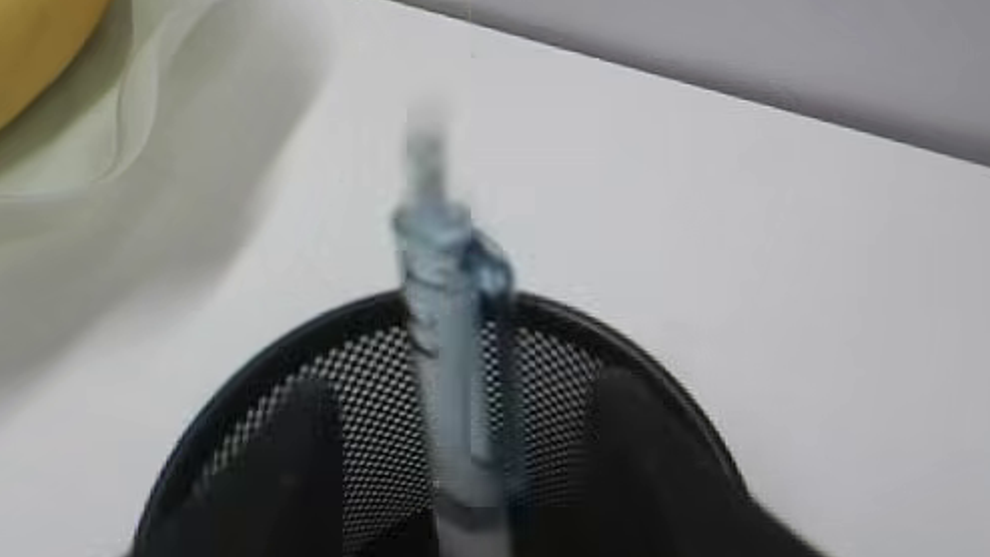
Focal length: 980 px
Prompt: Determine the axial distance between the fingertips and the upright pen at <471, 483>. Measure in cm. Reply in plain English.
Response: About 0.6 cm along the axis.

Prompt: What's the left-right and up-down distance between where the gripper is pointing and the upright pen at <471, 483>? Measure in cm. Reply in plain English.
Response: Adjust 0.1 cm to the right and 1.0 cm down.

